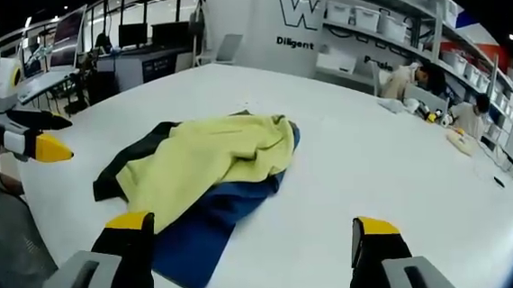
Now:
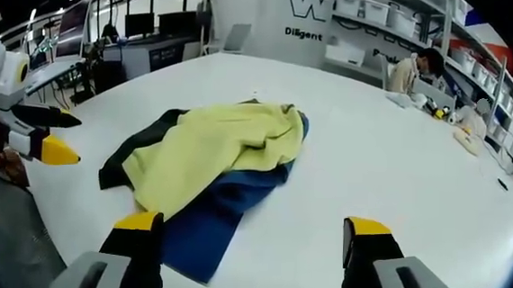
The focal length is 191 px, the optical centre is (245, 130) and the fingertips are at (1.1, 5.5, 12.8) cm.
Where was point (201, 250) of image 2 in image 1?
[194, 260]
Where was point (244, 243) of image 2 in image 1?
[237, 253]
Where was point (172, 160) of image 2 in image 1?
[164, 172]
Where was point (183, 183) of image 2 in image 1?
[175, 194]
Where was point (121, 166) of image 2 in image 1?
[114, 179]
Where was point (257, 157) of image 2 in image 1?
[248, 168]
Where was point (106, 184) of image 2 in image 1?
[100, 196]
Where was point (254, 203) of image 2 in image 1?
[246, 214]
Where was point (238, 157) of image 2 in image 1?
[229, 169]
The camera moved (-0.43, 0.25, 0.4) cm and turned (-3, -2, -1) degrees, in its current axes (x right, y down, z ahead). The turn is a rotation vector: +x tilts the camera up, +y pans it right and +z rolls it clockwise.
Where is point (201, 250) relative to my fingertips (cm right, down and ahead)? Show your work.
Match in image 1: (194, 260)
Lens distortion: too large to triangulate
Depth by eye: about 17.0 cm
Right of the camera: about -4.7 cm
Down from the camera: about 12.7 cm
From the fingertips = (right, down, depth) - fingertips = (-4.7, 12.7, 17.0) - (1.1, 5.5, 12.8) = (-5.8, 7.2, 4.2) cm
Between the fingers? no
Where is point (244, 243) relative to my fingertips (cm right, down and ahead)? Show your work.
Match in image 1: (237, 253)
Lens distortion: too large to triangulate
Depth by eye: about 18.5 cm
Right of the camera: about -0.1 cm
Down from the camera: about 12.6 cm
From the fingertips = (right, down, depth) - fingertips = (-0.1, 12.6, 18.5) - (1.1, 5.5, 12.8) = (-1.2, 7.1, 5.7) cm
Between the fingers? no
